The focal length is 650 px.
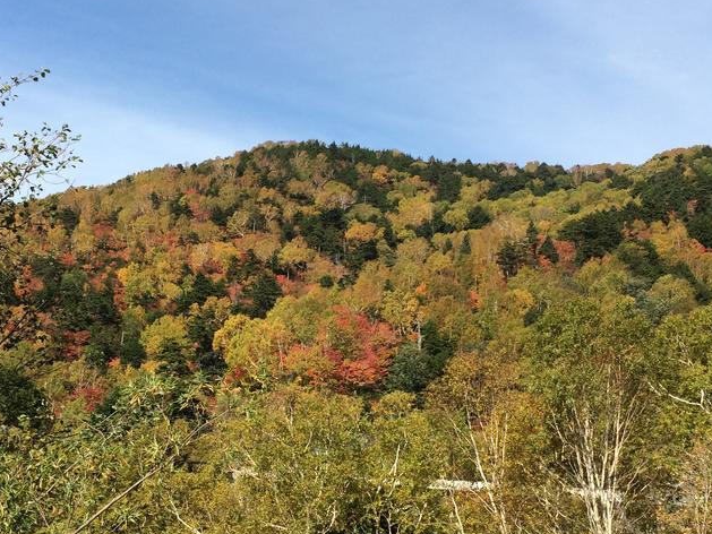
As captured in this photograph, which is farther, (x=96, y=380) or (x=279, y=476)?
(x=96, y=380)

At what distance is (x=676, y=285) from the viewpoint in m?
68.3

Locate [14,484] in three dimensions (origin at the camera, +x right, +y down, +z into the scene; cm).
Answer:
(-279, 178, 491)

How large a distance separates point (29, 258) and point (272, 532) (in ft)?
34.7

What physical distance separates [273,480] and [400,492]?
12.5ft

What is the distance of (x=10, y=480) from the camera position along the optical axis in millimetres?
4801

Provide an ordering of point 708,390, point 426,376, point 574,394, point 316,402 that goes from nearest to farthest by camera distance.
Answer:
point 574,394 < point 316,402 < point 708,390 < point 426,376

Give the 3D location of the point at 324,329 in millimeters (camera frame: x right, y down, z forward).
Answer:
(-3334, 6309, 64355)

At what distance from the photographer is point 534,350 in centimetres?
3540

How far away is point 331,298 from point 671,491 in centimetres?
5929

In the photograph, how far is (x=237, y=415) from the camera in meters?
6.26

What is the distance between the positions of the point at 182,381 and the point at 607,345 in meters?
13.0

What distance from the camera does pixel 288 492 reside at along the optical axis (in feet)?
52.6

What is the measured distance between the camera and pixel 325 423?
1819 cm

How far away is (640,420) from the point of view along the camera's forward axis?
60.0 ft

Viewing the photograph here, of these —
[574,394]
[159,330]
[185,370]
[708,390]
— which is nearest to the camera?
[185,370]

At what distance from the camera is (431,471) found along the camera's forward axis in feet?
63.3

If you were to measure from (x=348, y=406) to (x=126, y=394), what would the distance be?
16.3 metres

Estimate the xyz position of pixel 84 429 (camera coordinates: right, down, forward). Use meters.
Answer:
(-2.54, 1.52, 5.73)

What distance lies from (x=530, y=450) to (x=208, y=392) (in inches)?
665

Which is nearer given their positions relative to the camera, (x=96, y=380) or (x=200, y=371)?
(x=200, y=371)

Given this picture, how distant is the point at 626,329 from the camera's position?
19.0 m
